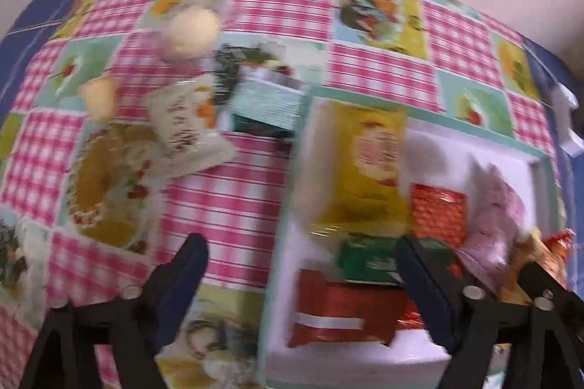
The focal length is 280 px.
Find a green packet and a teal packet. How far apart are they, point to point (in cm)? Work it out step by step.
Green packet: at (368, 259), depth ≈ 15.5 cm
Teal packet: at (268, 103), depth ≈ 21.2 cm
Gap across the image ≈ 12.4 cm
Depth gap = 21.2 − 15.5 = 5.7 cm
Distance = √(gap across the image² + depth gap²) = √(12.4² + 5.7²) = 13.6 cm
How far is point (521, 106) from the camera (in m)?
0.28
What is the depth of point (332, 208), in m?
0.19
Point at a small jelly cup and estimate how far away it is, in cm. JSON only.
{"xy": [98, 94], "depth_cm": 19.9}
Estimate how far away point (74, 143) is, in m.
0.21
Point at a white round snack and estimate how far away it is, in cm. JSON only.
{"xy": [192, 29], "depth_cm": 22.3}
